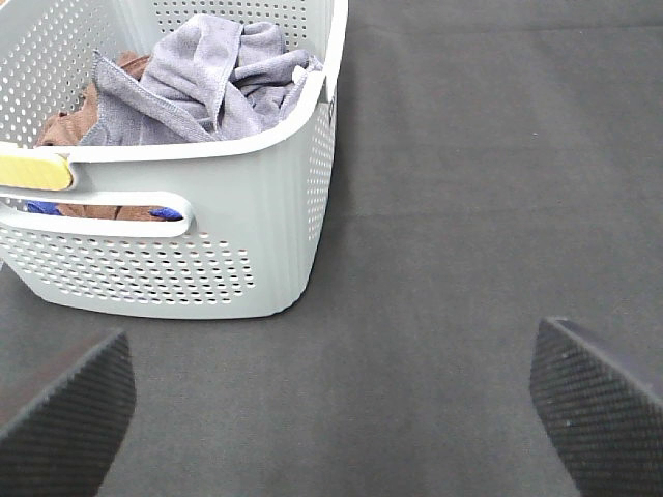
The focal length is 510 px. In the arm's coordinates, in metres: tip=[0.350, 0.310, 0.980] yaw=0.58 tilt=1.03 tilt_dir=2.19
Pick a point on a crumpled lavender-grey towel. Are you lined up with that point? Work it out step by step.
Crumpled lavender-grey towel: pixel (207, 79)
Where the gripper would land if lowered straight down: below the image
Gap right in the image ≈ -0.116 m
Gap up in the image ≈ 0.339 m
Image right, in the arm's axes = (cos(yaw), sin(yaw)) = (cos(0.58), sin(0.58)) = (0.836, 0.548)
Image up, in the arm's axes = (-sin(yaw), cos(yaw)) = (-0.548, 0.836)
Move = gap right × image right + gap up × image up = -0.116 × (0.836, 0.548) + 0.339 × (-0.548, 0.836) = (-0.283, 0.220) m
Target = tip + move = (0.350, 0.310) + (-0.283, 0.220) = (0.067, 0.530) m
Distance to move = √((-0.283)² + 0.220²) = 0.358 m
Lined up (within 0.02 m)? 0.358 ≥ 0.02, so no
